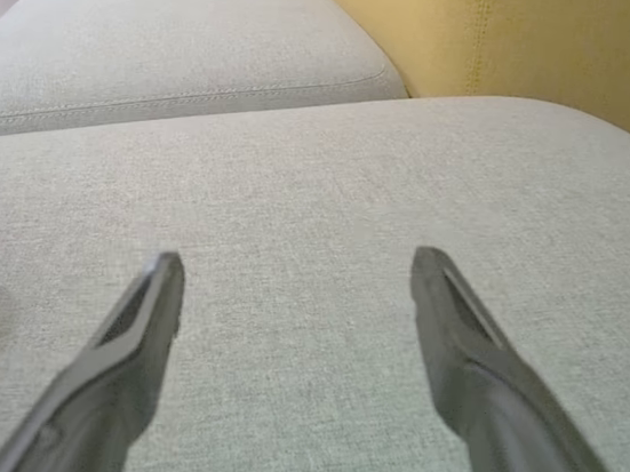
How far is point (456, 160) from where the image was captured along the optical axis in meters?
0.358

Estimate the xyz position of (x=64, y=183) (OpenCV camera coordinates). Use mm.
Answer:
(-148, -31, 324)

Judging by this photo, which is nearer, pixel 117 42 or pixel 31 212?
pixel 31 212

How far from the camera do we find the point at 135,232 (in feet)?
0.917

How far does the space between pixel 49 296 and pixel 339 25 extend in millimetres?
589

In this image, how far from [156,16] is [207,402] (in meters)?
0.637

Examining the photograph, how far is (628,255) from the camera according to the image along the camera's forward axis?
0.913ft

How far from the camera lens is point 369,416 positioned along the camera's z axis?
20.0 centimetres

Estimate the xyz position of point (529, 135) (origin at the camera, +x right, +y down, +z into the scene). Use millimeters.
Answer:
(150, -71, 399)

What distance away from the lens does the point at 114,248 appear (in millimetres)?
270

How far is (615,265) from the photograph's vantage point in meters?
0.271

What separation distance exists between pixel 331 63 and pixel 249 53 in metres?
0.092

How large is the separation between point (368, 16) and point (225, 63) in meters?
0.295

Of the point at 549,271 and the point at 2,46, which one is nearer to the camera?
the point at 549,271

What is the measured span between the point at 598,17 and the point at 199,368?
53.5 cm

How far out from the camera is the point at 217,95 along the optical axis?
583 mm

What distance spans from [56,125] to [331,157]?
351mm

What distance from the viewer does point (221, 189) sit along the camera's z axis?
320 millimetres

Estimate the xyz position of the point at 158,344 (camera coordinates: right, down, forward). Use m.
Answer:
(-0.025, 0.017, 0.089)

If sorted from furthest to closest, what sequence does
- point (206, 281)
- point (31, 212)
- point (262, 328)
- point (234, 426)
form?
1. point (31, 212)
2. point (206, 281)
3. point (262, 328)
4. point (234, 426)

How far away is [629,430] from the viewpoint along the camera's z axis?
0.648ft

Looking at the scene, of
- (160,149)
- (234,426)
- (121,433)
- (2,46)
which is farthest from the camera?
(2,46)

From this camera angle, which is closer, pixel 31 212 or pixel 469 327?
pixel 469 327
